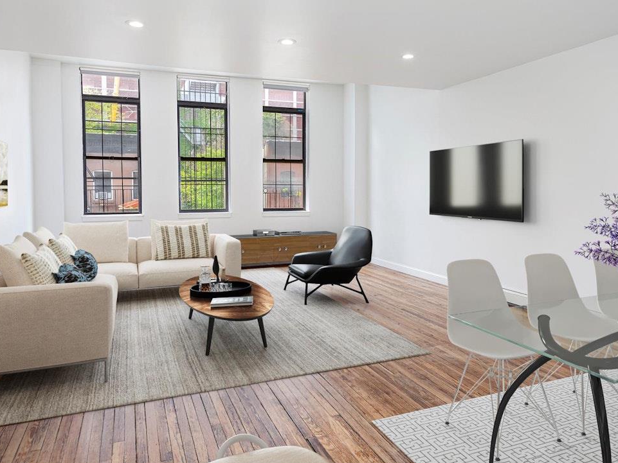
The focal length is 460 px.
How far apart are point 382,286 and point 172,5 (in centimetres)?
414

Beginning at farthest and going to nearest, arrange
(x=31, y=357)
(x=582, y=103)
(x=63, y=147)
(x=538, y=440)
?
(x=63, y=147)
(x=582, y=103)
(x=31, y=357)
(x=538, y=440)

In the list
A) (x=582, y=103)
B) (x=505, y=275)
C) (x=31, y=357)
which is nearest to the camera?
(x=31, y=357)

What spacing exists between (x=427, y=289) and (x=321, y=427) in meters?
3.52

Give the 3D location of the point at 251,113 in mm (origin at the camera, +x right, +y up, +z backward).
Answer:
(-943, 1945, -7466)

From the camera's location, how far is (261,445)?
1.49 meters

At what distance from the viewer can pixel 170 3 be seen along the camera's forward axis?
310cm

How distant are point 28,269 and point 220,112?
4837 millimetres

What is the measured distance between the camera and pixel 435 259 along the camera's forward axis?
6.13 meters

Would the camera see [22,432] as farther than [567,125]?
No

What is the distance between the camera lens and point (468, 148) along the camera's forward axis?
17.5 ft

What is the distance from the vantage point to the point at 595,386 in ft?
5.83

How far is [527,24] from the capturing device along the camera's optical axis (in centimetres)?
345

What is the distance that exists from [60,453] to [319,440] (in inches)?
49.6

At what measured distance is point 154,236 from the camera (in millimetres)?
5798

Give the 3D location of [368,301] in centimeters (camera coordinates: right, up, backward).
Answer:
(68, -78, -523)

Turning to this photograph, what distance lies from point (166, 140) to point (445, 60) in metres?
4.44

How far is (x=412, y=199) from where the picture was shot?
6.59 metres

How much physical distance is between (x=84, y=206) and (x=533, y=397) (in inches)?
250

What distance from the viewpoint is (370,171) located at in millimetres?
7763

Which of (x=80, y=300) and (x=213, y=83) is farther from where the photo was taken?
(x=213, y=83)

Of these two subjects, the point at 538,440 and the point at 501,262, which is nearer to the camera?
the point at 538,440

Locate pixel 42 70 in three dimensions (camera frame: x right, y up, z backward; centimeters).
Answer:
(-368, 224, -633)
